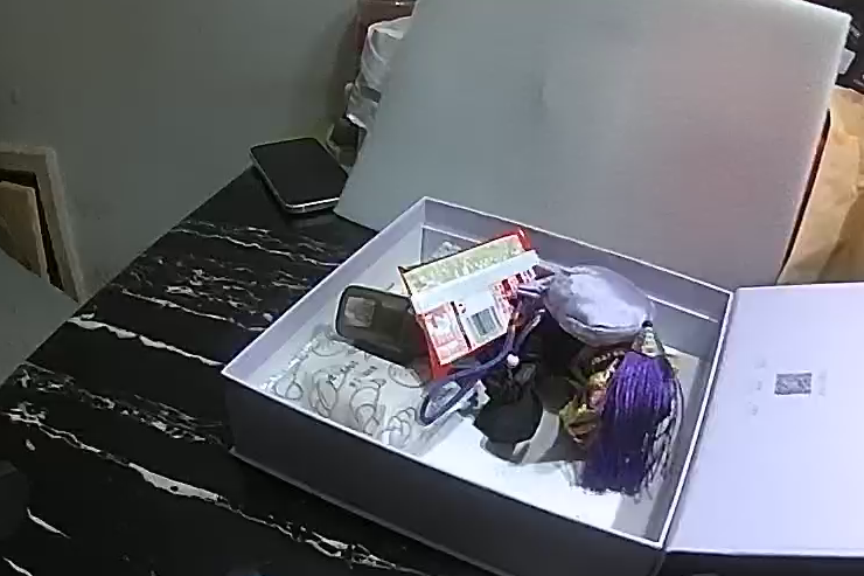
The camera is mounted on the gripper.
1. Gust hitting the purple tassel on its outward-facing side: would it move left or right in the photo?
left
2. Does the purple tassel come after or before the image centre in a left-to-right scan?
after
